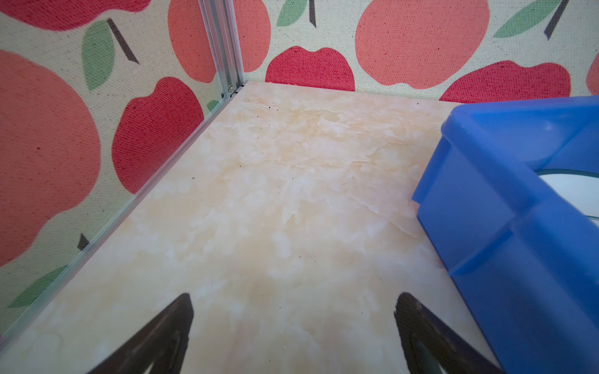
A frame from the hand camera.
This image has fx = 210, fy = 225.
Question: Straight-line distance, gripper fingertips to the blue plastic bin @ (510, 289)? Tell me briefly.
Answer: Something like 12.0 centimeters.

